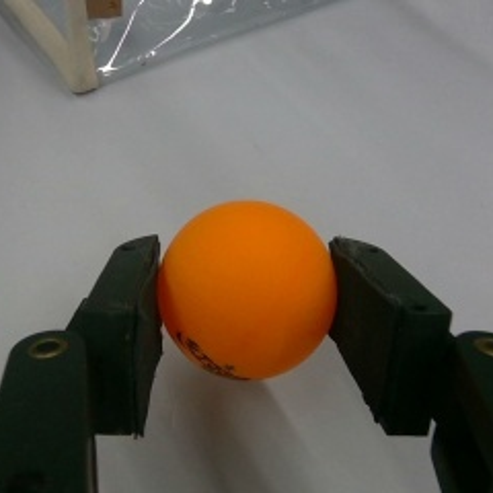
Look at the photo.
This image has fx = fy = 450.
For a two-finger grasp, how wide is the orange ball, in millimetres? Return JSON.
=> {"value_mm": 32}
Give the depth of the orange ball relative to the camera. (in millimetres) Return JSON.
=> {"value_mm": 73}
